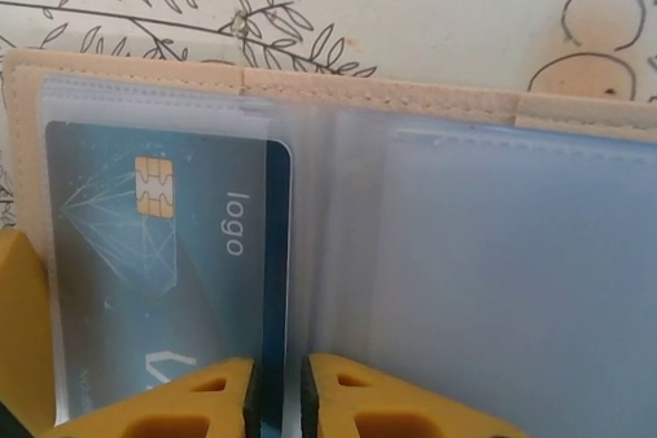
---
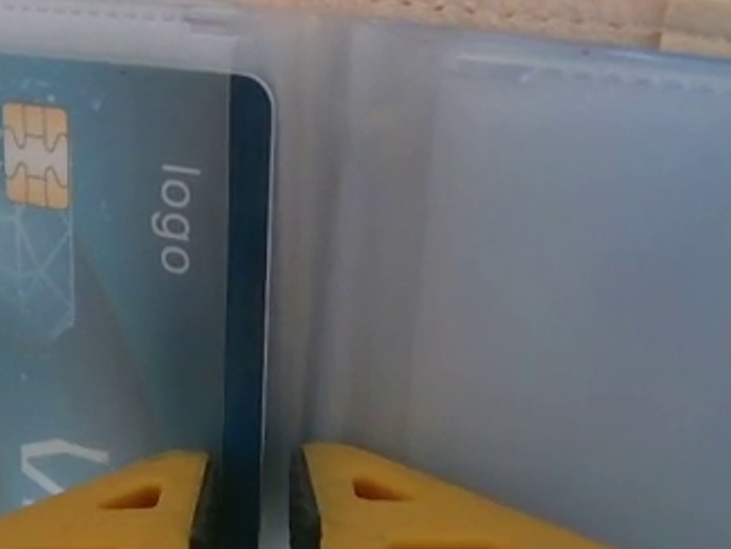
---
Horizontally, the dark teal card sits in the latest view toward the left.
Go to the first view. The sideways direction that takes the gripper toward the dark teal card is left.
